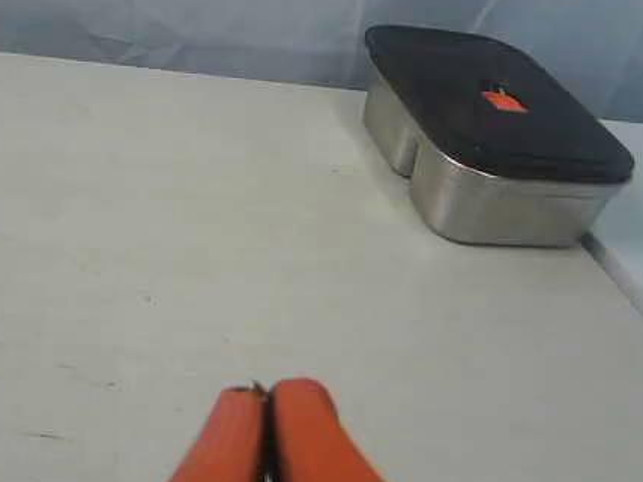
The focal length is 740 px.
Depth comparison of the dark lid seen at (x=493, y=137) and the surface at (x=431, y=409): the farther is the dark lid seen at (x=493, y=137).
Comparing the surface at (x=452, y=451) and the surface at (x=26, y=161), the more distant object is the surface at (x=26, y=161).
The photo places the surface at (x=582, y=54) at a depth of 0.779 m.
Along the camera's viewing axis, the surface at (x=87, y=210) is 0.451 m out.
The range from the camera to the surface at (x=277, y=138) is 0.586 m.
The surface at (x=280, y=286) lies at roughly 0.431 m from the camera.
